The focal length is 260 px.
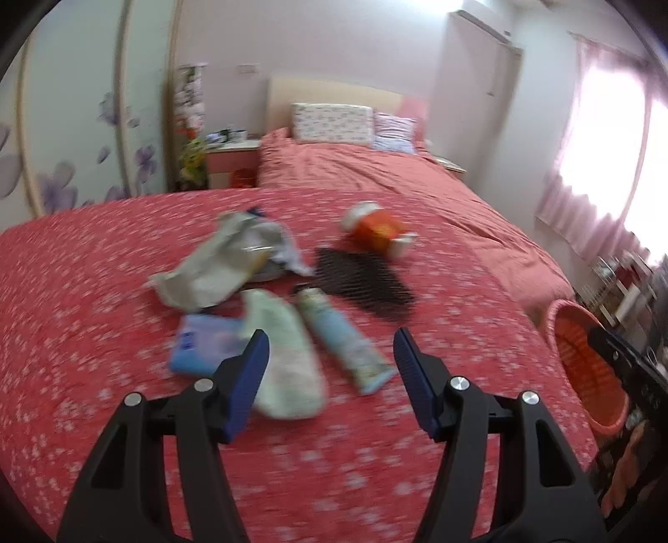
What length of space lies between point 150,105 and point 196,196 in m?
1.651

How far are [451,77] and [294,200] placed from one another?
268.0 centimetres

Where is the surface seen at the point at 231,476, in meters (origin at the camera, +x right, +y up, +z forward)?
(-0.066, -0.131, 0.118)

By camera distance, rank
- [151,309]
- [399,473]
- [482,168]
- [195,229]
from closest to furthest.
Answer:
[399,473] < [151,309] < [195,229] < [482,168]

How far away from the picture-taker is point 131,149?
3.491ft

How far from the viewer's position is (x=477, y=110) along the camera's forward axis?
83.77 inches

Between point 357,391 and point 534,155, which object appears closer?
point 357,391

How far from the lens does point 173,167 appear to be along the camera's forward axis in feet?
5.905

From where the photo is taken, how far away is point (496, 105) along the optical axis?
6.866 ft

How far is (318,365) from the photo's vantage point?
0.648ft

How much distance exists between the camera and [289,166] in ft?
4.238

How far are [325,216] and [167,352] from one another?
0.289 meters

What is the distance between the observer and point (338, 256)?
0.309 metres

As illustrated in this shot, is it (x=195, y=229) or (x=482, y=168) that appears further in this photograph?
(x=482, y=168)

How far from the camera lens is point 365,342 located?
0.210 metres

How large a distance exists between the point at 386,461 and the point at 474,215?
4.481 feet

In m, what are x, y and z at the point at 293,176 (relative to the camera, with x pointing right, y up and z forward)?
(-0.196, 0.479, 1.199)

